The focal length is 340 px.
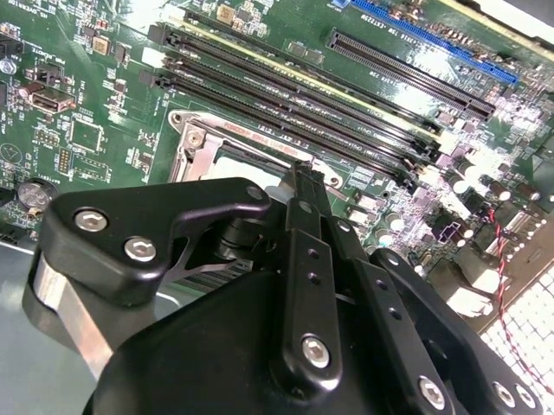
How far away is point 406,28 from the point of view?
0.506 ft

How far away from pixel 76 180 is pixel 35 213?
0.121 ft

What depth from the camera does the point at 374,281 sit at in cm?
9.5

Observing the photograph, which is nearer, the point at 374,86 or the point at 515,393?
the point at 515,393

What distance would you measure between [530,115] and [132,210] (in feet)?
0.658

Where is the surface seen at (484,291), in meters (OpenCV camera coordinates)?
(0.124, 0.052, 0.202)

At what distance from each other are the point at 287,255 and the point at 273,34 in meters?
0.118

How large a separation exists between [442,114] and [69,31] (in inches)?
7.55

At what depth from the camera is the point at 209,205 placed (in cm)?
9.9

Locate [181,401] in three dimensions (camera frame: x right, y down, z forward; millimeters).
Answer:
(-15, 31, 54)

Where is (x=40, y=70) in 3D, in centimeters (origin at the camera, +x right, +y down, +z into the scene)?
(-11.5, -6.6, 16.5)

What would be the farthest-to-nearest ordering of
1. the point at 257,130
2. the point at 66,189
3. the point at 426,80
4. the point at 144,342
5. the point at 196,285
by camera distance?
the point at 196,285 → the point at 66,189 → the point at 257,130 → the point at 426,80 → the point at 144,342

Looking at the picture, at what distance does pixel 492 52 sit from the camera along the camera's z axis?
13.0 cm

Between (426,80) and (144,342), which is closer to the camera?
(144,342)

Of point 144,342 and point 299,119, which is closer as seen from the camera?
point 144,342

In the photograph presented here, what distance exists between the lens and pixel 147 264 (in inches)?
2.80

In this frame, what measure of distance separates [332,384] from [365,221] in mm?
157

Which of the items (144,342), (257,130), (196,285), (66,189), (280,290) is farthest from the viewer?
(196,285)

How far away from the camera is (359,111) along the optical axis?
178 millimetres

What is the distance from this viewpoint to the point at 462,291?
0.656 ft

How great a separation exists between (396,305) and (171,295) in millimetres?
188

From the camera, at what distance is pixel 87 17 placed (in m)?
0.162

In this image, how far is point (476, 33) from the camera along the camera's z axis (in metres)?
0.112
